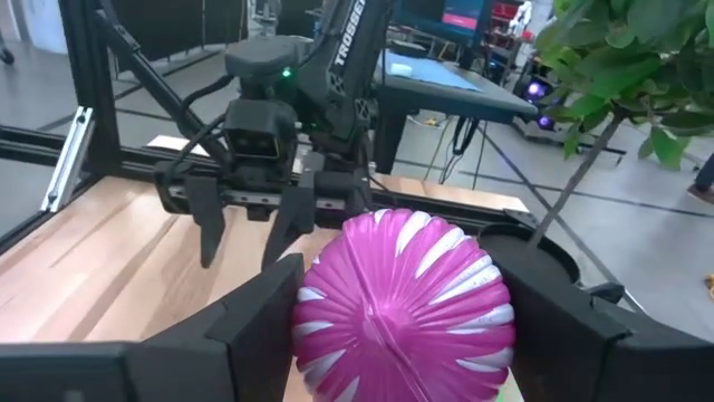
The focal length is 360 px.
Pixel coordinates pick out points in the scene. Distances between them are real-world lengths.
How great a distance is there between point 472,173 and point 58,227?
9.645 ft

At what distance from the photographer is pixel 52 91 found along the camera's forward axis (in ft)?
9.513

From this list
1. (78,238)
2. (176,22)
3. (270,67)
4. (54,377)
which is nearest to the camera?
(54,377)

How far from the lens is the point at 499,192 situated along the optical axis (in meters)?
2.839

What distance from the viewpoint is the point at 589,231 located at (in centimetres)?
256.7

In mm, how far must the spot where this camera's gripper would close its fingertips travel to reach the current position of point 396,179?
646

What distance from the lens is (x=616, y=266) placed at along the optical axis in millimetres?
2240

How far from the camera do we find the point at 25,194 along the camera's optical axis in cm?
48.8

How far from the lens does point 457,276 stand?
7.5 centimetres

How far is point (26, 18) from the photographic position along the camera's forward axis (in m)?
3.365

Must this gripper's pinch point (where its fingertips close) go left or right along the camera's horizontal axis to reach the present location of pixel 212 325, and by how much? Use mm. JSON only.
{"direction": "left", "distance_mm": 36}

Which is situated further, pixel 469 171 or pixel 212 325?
pixel 469 171

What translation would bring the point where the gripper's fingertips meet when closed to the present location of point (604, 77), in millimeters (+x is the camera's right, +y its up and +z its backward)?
(172, 111, -158)

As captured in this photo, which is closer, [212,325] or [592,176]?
[212,325]

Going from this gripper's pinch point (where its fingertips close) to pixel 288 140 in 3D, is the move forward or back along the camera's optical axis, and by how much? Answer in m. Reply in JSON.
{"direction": "forward", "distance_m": 0.209}

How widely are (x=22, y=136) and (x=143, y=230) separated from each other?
304mm

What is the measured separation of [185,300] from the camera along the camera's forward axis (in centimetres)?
39.3

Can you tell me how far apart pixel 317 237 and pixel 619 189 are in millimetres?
3829

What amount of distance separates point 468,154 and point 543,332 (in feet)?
11.461

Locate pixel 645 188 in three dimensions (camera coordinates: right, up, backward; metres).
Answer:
(2.857, 0.144, -3.585)

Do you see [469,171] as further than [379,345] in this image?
Yes

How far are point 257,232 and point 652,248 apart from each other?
3001mm

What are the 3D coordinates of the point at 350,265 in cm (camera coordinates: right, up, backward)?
(-0.1, -1.3, -7.8)

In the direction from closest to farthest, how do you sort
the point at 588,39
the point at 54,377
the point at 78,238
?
the point at 54,377 < the point at 588,39 < the point at 78,238

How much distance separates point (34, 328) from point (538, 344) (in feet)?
1.412

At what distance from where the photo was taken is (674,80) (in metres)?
0.256

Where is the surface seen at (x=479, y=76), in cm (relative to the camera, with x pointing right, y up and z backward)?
(41.4, 43.0, -123.8)
